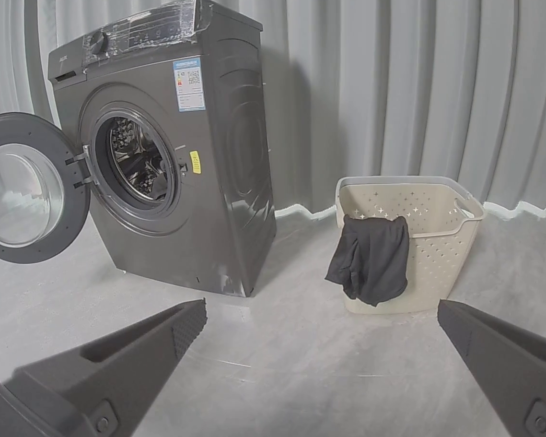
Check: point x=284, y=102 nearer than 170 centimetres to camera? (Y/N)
Y
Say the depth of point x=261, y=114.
The camera is 80.4 centimetres from point x=261, y=114.
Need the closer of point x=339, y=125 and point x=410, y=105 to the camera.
Point x=410, y=105, it seems.
